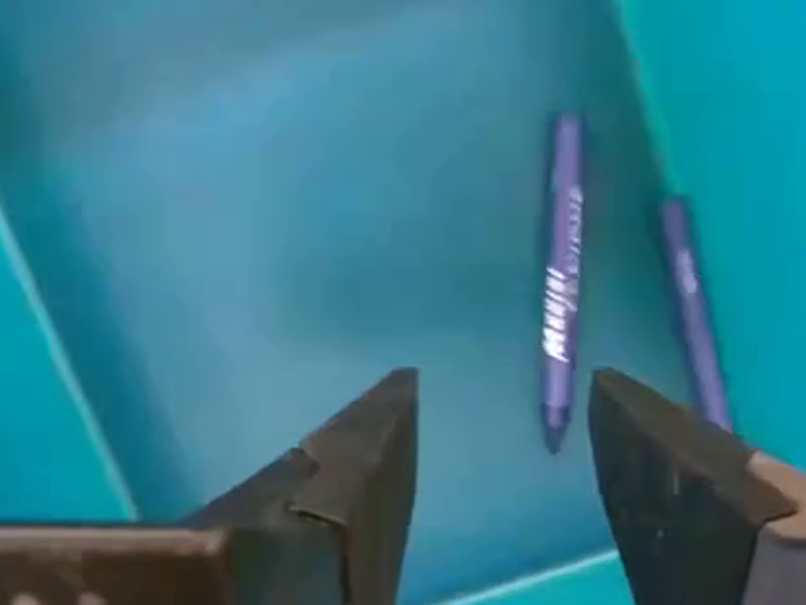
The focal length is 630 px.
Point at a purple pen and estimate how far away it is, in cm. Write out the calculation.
Pixel: (560, 274)
Endpoints: (553, 450), (570, 115)
Apparent span = √((570 - 553)² + (450 - 115)²) = 335 px
Physical span ≈ 9.1 cm
Distance = focal length × physical span / apparent span = 630 × 9.1 / 335 = 17.1 cm
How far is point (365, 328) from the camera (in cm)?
17.0
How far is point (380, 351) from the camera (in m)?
0.171
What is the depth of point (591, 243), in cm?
16.8
